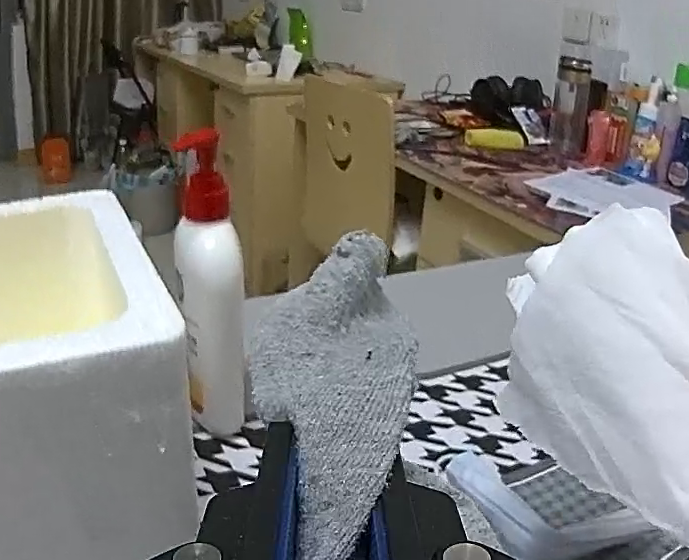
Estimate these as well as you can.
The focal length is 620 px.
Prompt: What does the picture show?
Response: A gripper holds a grey knit fabric item over a table with a black-and-white patterned cover, near a white foam box, a pump bottle with a red top and a white crumpled item, with cluttered desks behind.

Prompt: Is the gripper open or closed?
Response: The gripper is partly closed, with its jaws gripping something.

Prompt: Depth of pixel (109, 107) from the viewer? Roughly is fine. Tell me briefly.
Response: From where the picture was taken, pixel (109, 107) is about 301 cm away.

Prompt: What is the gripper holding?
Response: A grey knit fabric item

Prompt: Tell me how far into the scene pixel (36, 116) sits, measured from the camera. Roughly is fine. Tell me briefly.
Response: Pixel (36, 116) lies at roughly 325 cm from the camera.

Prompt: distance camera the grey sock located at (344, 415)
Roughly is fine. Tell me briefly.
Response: The range from the camera to the grey sock located at (344, 415) is 11 cm.

